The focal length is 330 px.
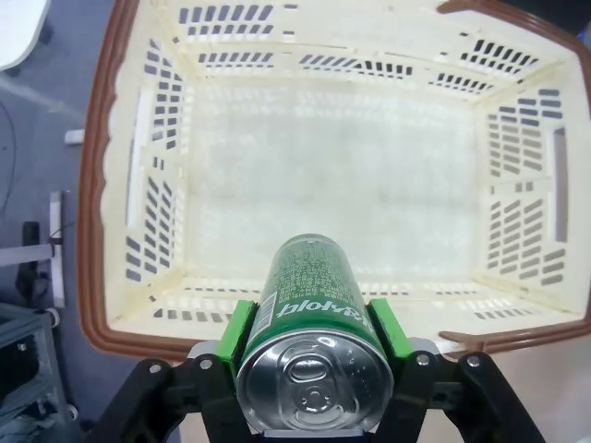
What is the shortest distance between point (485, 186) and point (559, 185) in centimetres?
13.0

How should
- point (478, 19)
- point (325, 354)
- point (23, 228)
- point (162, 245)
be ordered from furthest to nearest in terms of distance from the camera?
point (23, 228) → point (162, 245) → point (478, 19) → point (325, 354)

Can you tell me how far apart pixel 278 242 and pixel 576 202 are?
30.9cm

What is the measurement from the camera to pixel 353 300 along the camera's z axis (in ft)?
0.408

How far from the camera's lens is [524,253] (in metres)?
0.294

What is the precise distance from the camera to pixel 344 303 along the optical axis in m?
0.117

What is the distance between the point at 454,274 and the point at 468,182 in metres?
0.117

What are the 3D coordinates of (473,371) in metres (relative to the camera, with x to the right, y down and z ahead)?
(0.056, 0.045, 0.088)

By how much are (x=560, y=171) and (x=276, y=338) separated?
301 millimetres

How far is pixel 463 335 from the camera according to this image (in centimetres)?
18.6

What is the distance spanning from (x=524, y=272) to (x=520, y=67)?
211mm

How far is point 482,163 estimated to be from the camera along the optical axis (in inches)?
14.66

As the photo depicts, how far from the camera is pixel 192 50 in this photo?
11.26 inches

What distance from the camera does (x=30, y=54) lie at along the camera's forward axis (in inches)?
45.06

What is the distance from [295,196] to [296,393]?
0.287m

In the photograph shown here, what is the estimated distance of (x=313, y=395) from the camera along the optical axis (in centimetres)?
10.0

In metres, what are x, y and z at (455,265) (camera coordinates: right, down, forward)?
(0.200, 0.047, 0.383)

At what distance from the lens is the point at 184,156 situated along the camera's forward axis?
34.1 centimetres

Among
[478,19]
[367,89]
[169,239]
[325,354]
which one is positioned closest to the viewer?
[325,354]

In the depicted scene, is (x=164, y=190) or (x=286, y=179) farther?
(x=286, y=179)

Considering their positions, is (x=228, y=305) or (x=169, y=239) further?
(x=169, y=239)

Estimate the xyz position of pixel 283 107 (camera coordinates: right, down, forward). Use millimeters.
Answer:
(-13, -138, 370)

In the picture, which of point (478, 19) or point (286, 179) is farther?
point (286, 179)
